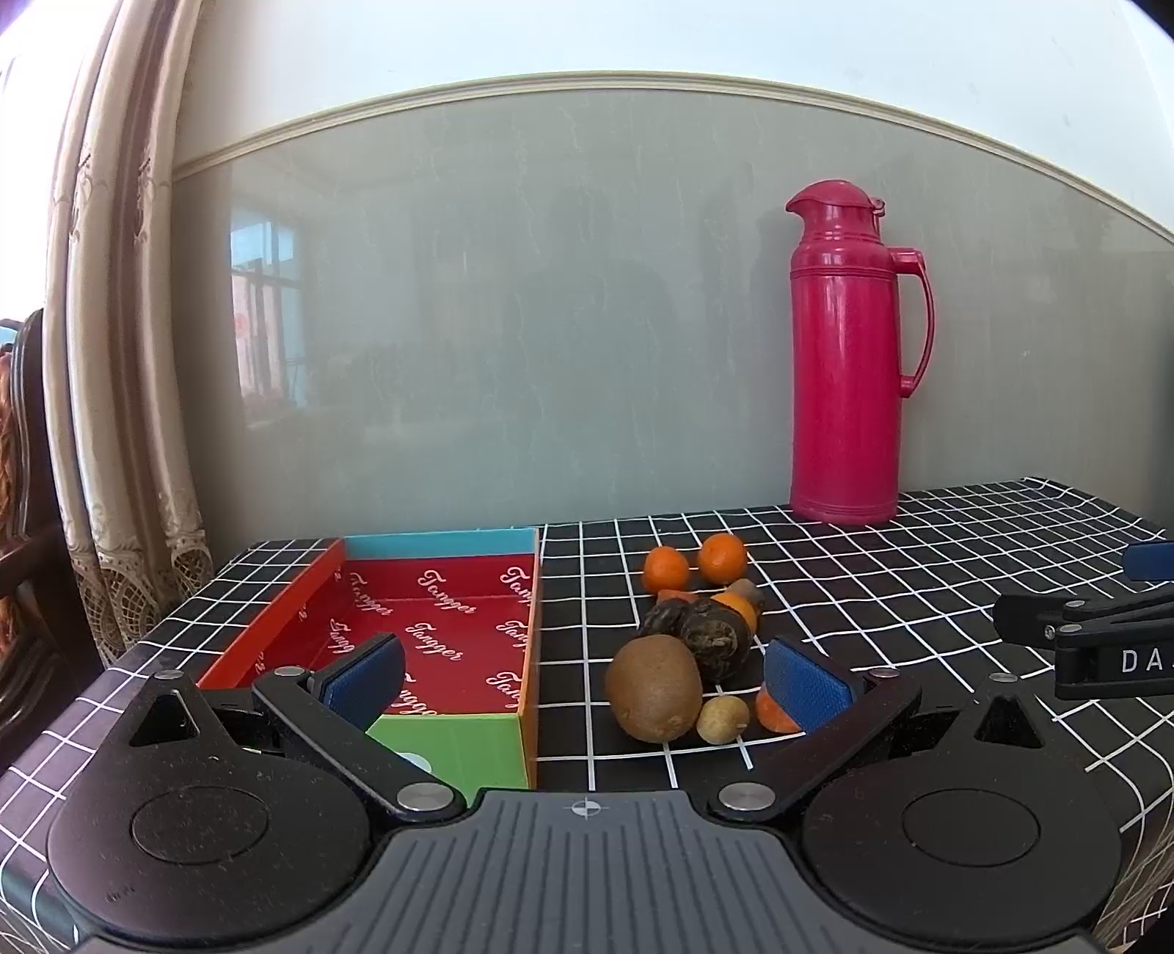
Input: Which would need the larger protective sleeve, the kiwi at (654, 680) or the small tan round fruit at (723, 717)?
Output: the kiwi
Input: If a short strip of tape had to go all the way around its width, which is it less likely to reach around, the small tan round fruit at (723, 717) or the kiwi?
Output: the kiwi
